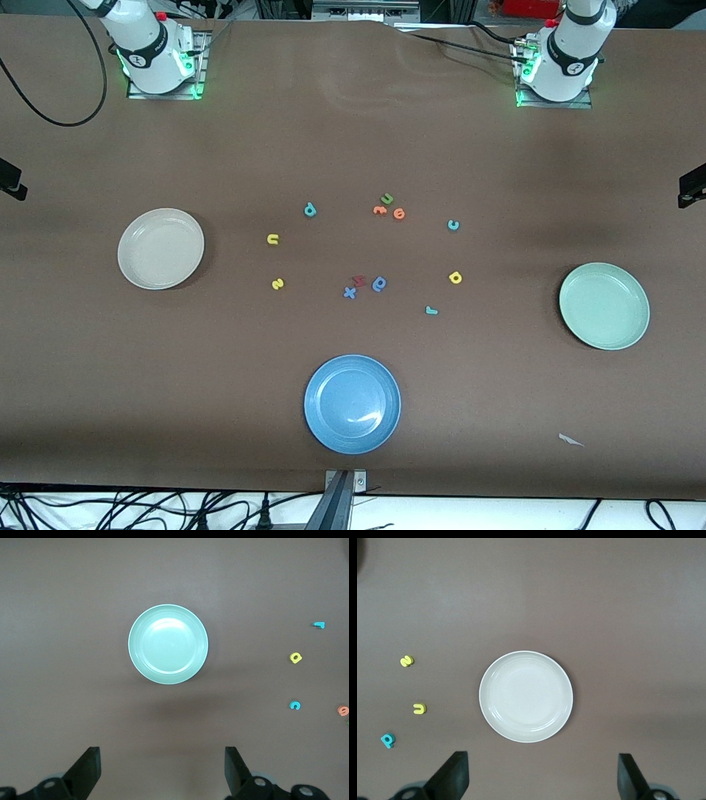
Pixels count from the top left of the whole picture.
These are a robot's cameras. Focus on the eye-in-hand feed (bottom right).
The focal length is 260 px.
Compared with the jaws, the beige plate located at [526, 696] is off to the left.
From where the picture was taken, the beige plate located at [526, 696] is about 0.55 m away.
